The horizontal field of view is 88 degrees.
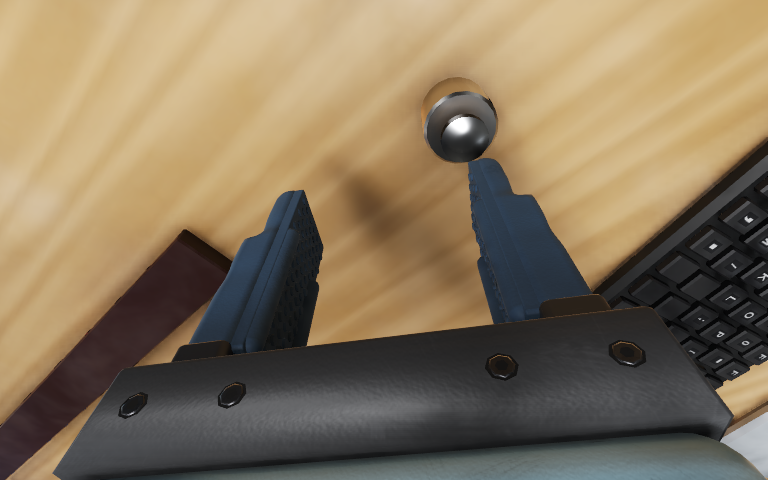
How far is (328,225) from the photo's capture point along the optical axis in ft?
0.773

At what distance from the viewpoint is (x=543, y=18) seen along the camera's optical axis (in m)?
0.171

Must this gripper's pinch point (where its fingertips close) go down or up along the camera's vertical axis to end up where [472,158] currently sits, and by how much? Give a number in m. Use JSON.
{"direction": "up", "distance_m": 0.022}

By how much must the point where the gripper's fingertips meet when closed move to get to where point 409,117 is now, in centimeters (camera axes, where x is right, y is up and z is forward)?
(1.0, 4.8, 4.4)

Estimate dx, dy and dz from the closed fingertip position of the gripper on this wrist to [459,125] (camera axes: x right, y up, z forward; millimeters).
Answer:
(28, 33, 6)

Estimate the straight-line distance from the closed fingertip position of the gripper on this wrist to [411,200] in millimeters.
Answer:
73

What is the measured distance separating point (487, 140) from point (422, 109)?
41 mm

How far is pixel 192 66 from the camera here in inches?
7.32

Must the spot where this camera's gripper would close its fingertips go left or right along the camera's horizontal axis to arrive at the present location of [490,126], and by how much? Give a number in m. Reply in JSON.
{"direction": "right", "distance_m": 0.044}

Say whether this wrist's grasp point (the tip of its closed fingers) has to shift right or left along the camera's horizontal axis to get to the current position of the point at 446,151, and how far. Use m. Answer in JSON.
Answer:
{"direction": "right", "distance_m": 0.024}

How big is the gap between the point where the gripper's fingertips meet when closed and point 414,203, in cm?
7.4

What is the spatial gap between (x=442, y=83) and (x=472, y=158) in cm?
4.2

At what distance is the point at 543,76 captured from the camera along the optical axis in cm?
18.5

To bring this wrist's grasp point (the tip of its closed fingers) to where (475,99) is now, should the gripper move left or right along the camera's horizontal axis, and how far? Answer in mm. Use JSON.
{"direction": "right", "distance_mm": 36}

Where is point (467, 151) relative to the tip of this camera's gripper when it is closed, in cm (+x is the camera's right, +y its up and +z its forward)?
(3.2, 2.4, 1.1)

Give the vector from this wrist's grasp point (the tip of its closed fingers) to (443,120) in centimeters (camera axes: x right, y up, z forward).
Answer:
(2.3, 3.9, 1.8)

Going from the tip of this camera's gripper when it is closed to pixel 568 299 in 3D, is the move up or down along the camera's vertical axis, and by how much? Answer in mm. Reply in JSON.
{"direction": "down", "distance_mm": 24}

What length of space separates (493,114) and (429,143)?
29mm

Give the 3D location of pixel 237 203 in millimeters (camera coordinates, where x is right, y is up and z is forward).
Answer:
(-84, 21, 228)

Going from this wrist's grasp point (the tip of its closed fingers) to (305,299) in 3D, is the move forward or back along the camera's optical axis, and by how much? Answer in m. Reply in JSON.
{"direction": "back", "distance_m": 0.022}
